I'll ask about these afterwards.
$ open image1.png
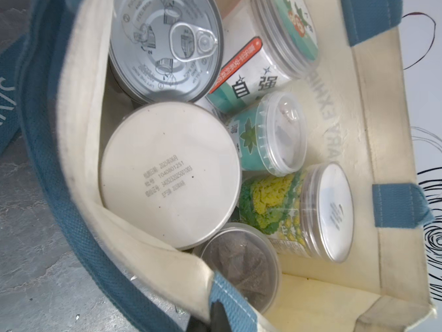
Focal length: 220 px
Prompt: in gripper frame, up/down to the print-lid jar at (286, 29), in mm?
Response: 109 millimeters up

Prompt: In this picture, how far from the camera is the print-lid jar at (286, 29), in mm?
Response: ~154 millimeters

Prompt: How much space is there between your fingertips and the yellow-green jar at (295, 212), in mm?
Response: ~127 millimeters

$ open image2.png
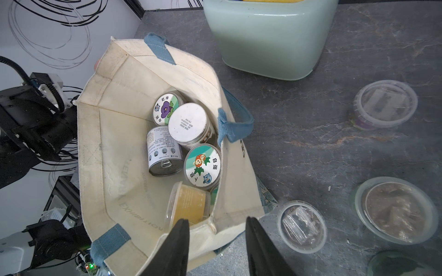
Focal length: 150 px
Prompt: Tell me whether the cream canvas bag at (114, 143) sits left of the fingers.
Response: yes

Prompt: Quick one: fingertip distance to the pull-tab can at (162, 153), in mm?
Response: ~241 millimeters

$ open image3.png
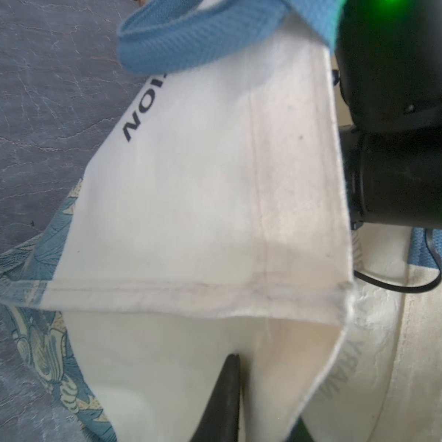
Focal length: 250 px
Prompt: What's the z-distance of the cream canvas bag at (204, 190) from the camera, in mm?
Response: ~87 millimeters

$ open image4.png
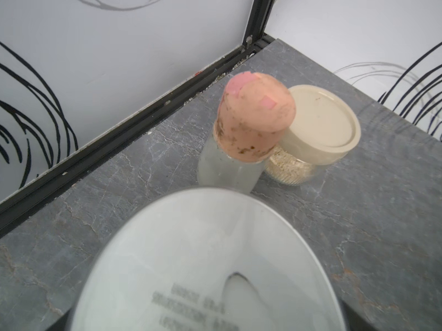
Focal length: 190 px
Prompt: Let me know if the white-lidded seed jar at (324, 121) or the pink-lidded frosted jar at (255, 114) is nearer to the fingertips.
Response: the pink-lidded frosted jar

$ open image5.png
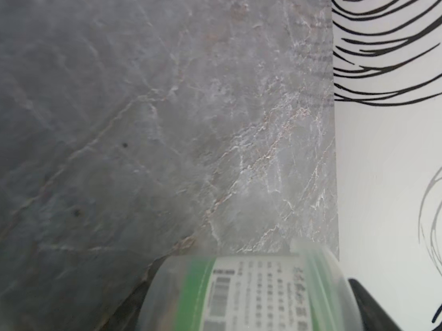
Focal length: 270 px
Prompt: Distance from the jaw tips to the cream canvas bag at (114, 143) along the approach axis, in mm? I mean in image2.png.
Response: ~191 millimeters

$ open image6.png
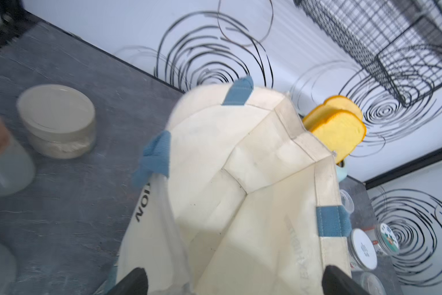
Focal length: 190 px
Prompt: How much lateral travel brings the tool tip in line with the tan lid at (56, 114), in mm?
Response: 238 millimeters left

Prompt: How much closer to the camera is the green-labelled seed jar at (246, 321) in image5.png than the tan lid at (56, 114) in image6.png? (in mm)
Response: 192 millimeters

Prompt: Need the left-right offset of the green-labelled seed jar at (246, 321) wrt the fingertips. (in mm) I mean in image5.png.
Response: 1 millimeter left

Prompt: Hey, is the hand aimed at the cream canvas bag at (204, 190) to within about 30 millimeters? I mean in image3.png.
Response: no

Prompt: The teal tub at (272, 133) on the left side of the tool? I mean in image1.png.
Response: no

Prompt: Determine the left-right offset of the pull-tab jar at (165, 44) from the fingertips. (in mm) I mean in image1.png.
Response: 25 millimeters left

